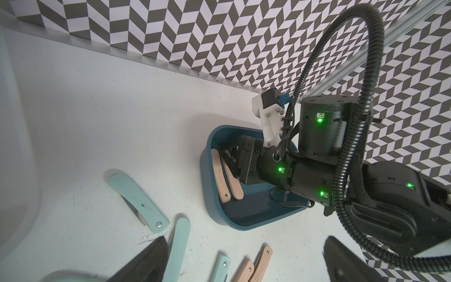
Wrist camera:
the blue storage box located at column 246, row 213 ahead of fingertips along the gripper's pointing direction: 0.170 metres
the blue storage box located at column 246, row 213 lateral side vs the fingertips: right
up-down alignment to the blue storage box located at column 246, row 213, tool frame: down 0.164 metres
